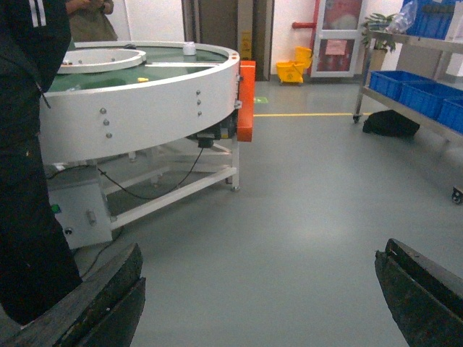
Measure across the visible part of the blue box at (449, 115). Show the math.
True span ≈ 18.4 cm
Opposite edges: (449, 99), (449, 127)
Apparent span = 127 − 99 = 28 px
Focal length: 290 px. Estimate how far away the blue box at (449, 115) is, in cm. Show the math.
Depth = focal length × true span ÷ apparent span = 290 × 18.4 ÷ 28 = 190.6 cm
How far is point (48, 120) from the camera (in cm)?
93.0
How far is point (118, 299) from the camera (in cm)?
8.9
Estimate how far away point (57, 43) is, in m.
0.843
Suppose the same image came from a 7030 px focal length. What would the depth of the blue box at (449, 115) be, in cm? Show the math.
Depth = focal length × true span ÷ apparent span = 7030 × 18.4 ÷ 28 = 4619.7 cm
